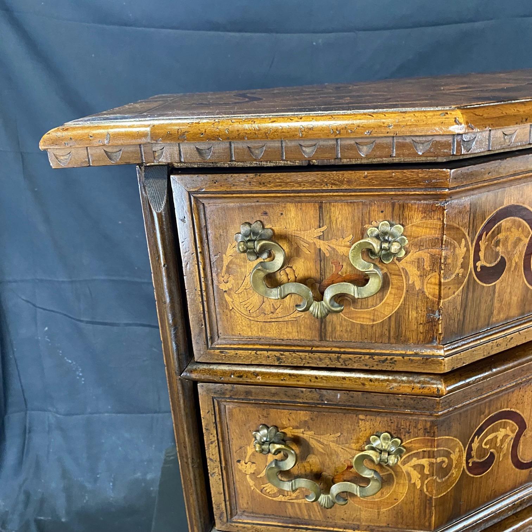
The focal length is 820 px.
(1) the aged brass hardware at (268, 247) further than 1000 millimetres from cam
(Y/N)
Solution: N.
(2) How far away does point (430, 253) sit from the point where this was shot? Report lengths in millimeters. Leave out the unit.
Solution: 648
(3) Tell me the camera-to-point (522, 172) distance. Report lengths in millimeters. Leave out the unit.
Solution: 651
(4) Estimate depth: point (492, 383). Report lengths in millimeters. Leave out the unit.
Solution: 709
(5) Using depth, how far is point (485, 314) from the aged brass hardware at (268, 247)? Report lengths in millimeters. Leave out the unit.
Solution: 192
